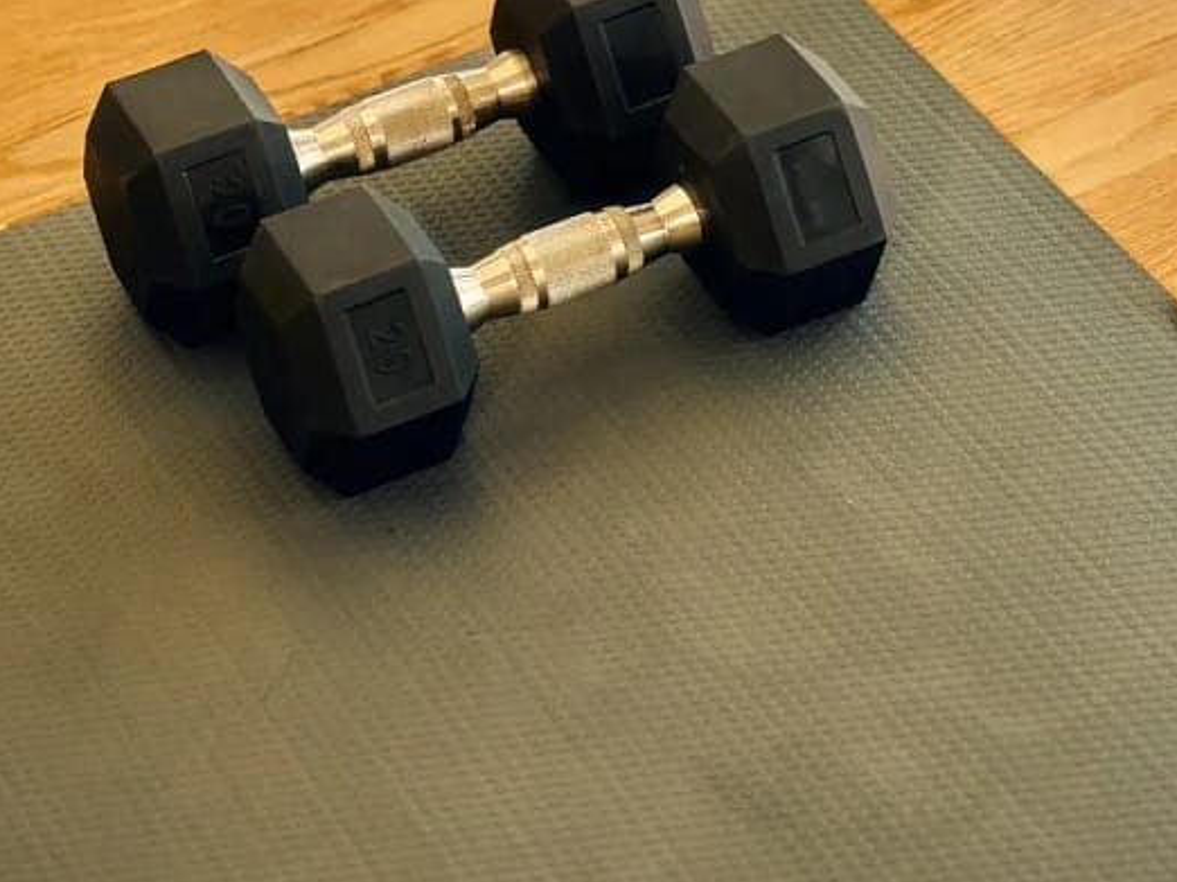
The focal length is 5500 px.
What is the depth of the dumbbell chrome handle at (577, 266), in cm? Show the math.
Edges: (458, 304), (703, 211)
Physical span ≈ 10.9 cm
Apparent span = √((703 − 458)² + (304 − 211)²) = 262 px
Distance = focal length × physical span ÷ apparent span = 5500 × 10.9 ÷ 262 = 228.8 cm
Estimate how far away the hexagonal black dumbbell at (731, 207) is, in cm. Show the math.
Edges: (250, 374), (867, 150)
Physical span ≈ 27.3 cm
Apparent span = √((867 − 250)² + (374 − 150)²) = 656 px
Distance = focal length × physical span ÷ apparent span = 5500 × 27.3 ÷ 656 = 228.9 cm
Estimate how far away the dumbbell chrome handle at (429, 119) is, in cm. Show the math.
Edges: (295, 161), (535, 74)
Physical span ≈ 11.0 cm
Apparent span = √((535 − 295)² + (161 − 74)²) = 255 px
Distance = focal length × physical span ÷ apparent span = 5500 × 11.0 ÷ 255 = 237.3 cm
